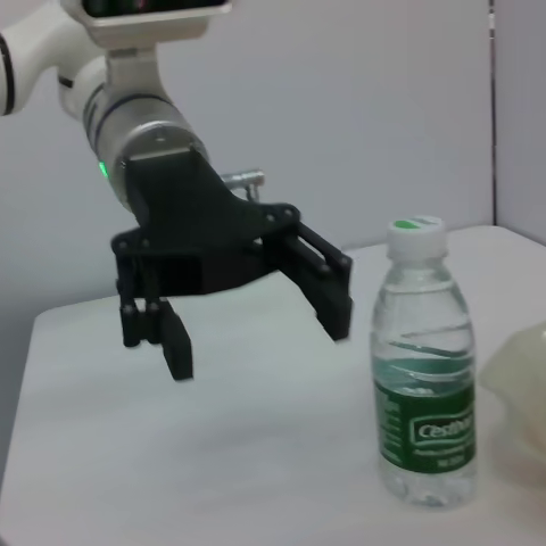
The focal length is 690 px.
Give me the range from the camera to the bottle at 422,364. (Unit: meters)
0.394 m.
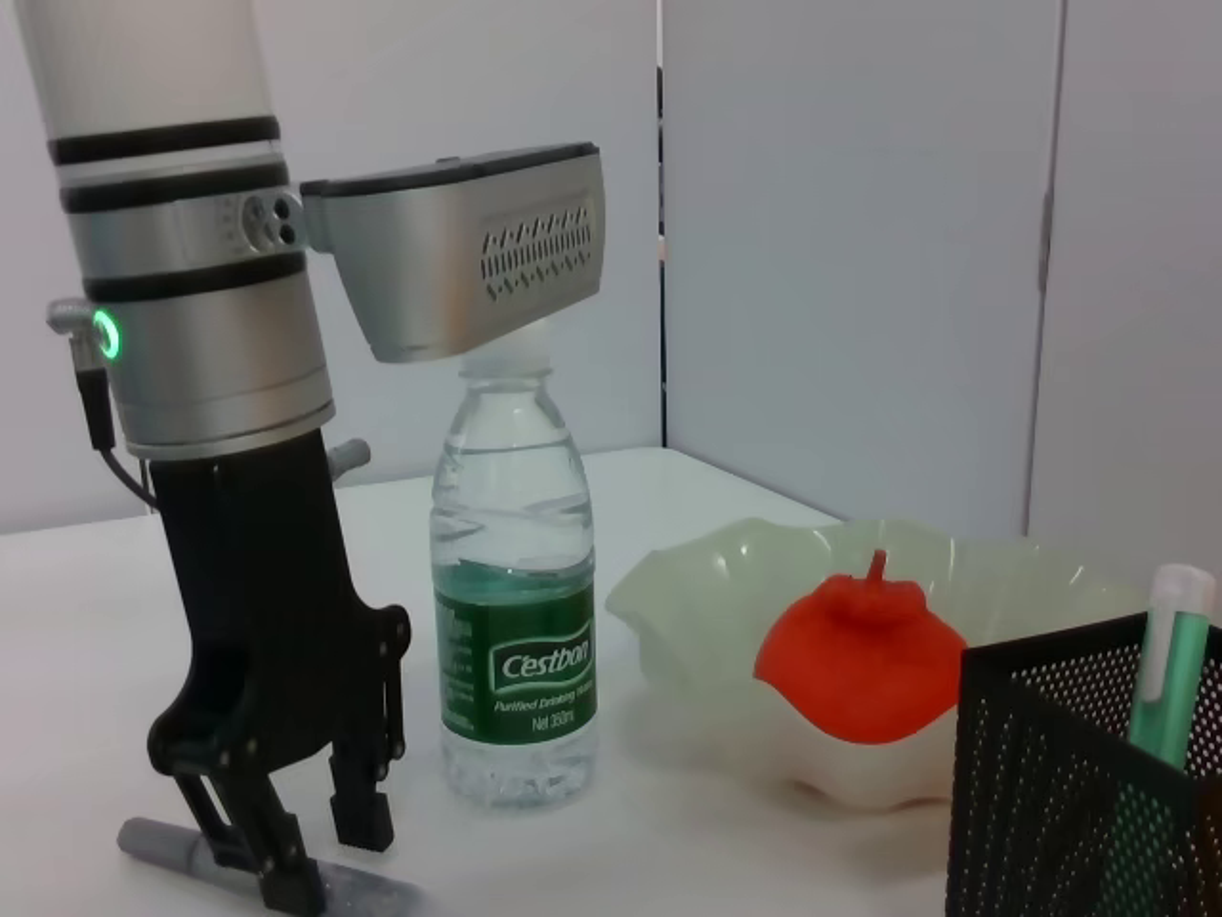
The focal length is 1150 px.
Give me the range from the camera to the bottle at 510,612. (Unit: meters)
0.402 m.
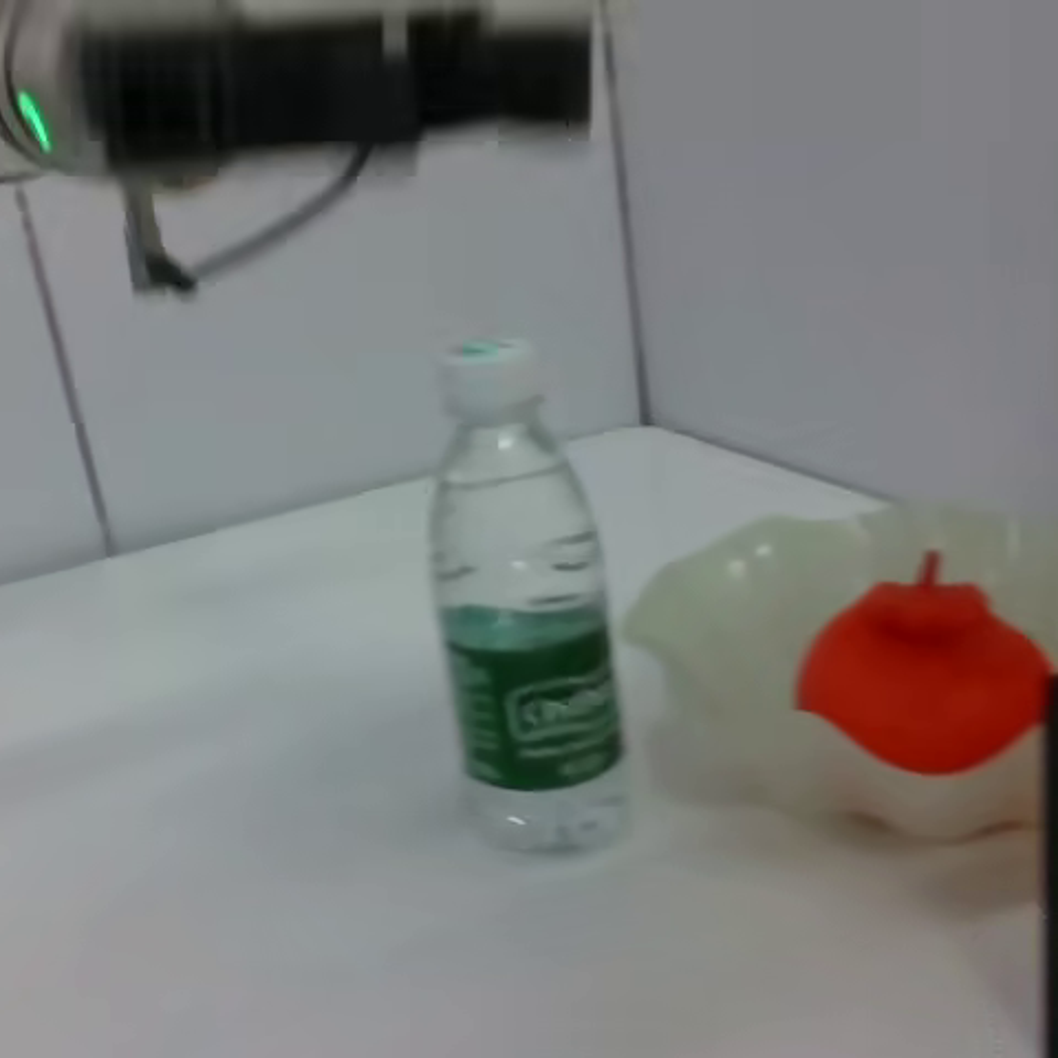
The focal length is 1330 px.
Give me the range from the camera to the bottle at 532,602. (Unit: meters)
0.438 m.
